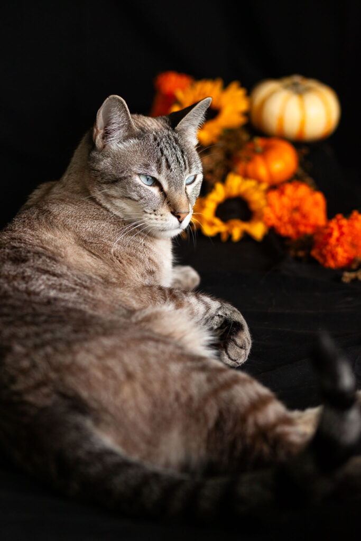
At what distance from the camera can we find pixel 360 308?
2654mm

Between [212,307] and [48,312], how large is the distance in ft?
2.67

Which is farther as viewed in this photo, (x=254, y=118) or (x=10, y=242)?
(x=254, y=118)

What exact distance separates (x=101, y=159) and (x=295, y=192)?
57.9 inches

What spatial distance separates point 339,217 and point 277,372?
1213 mm

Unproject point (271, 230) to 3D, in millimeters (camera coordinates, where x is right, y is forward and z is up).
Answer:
(575, 3361, 254)

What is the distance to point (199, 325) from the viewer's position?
2.18 metres

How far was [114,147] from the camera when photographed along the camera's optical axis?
2.31m

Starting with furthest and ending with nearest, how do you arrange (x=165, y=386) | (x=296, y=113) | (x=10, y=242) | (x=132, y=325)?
(x=296, y=113), (x=10, y=242), (x=132, y=325), (x=165, y=386)

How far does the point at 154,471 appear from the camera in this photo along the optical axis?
1.28 metres

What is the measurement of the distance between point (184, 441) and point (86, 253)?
968 mm

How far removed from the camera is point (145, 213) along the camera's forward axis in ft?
7.50

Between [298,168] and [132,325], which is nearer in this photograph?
[132,325]

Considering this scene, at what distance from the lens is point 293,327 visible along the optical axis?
2518 millimetres

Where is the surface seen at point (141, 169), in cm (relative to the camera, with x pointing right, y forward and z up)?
(-17, 229, 43)

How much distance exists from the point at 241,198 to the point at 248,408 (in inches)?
79.5

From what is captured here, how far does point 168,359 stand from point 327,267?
1738 millimetres

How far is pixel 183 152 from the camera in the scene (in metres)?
2.41

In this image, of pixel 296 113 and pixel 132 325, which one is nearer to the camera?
pixel 132 325

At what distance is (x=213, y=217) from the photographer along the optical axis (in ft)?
10.7

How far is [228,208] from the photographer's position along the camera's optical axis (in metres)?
3.28

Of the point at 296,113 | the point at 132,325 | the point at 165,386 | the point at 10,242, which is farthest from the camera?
the point at 296,113

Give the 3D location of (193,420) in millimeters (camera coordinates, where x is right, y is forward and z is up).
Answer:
(35, 1456, -408)
